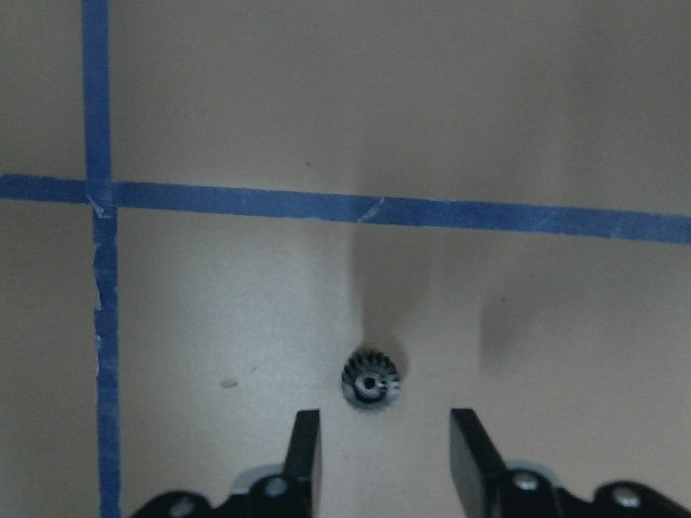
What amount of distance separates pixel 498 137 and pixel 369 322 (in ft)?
0.269

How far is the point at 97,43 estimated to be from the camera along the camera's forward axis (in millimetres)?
184

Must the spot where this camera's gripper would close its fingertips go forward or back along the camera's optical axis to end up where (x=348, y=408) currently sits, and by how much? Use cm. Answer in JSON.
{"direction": "forward", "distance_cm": 3.9}

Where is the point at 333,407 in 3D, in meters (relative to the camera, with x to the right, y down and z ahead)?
(-0.006, 0.059, 0.200)

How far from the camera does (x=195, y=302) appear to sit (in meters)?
0.197

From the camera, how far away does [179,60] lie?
7.17 inches

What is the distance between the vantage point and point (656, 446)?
191 millimetres

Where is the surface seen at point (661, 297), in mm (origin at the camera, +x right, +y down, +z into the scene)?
(114, 14, 182)

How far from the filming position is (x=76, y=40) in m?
0.184

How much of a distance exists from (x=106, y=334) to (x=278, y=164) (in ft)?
0.323

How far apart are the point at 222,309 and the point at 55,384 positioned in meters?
0.081

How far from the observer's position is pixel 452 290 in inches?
7.39

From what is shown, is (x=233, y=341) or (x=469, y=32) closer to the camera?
(x=469, y=32)

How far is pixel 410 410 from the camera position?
0.647 ft

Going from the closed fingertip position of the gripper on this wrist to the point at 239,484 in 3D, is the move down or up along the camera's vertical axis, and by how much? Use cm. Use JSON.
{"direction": "down", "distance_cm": 3.4}

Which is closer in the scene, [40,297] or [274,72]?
[274,72]

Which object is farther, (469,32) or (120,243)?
(120,243)

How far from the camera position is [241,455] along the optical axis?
0.207m

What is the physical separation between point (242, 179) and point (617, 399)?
0.537 feet

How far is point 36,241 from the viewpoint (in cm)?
19.9

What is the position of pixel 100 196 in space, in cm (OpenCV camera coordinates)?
(-9.5, -2.4, 19.3)

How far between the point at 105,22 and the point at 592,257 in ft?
0.644

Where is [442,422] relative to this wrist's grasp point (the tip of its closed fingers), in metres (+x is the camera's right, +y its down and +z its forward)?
(0.025, 0.007, 0.037)

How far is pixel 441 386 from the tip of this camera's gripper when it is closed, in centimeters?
4.3

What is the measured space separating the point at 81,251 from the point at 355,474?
14.1 cm
